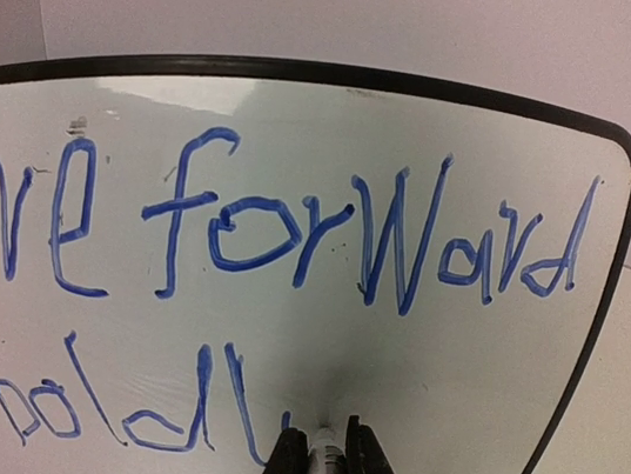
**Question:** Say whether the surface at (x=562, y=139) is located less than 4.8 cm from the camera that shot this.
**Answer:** no

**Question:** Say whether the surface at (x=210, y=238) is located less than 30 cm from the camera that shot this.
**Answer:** yes

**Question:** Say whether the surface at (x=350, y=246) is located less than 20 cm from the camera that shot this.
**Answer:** yes

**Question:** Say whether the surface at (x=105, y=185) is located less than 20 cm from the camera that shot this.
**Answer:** yes

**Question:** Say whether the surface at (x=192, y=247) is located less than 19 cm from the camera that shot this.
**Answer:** yes

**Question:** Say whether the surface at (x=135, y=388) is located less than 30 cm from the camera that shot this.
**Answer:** yes

